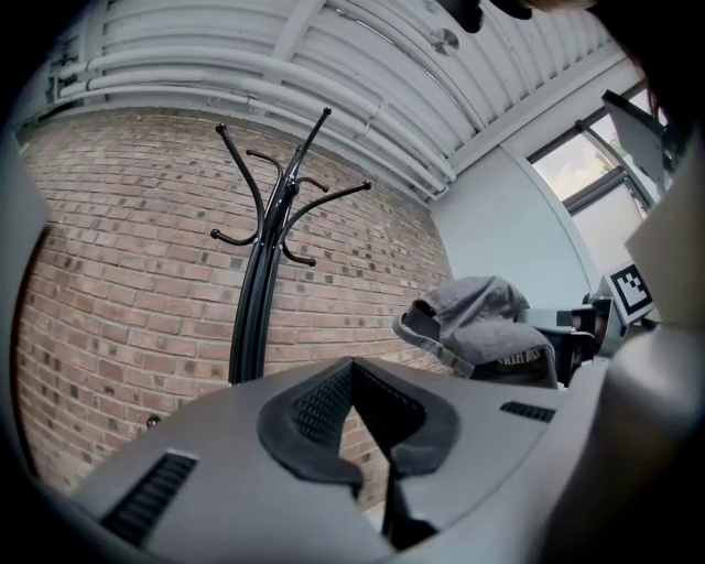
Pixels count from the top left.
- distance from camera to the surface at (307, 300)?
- About 62.0 cm.
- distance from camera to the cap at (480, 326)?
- About 15.1 cm.
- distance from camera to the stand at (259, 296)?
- About 25.2 cm.
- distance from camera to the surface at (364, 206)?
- About 104.8 cm.
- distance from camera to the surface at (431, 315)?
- About 19.7 cm.
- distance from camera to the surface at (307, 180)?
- About 47.3 cm.
